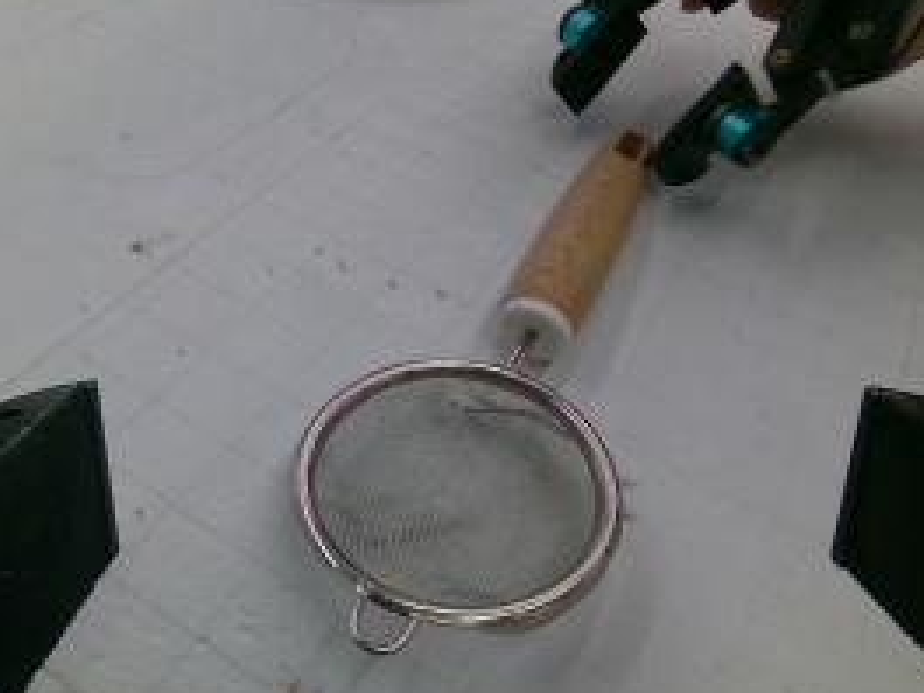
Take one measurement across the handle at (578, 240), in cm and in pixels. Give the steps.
True span ≈ 2.1 cm
Edge pixels: (548, 225), (614, 258)
Apparent span = √((614 - 548)² + (258 - 225)²) = 74 px
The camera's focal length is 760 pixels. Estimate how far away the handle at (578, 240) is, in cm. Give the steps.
Depth = focal length × true span / apparent span = 760 × 2.1 / 74 = 21.6 cm
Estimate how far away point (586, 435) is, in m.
0.18
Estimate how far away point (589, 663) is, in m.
0.16
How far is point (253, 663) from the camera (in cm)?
14.7
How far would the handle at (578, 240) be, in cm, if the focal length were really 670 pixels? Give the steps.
Depth = focal length × true span / apparent span = 670 × 2.1 / 74 = 19.0 cm
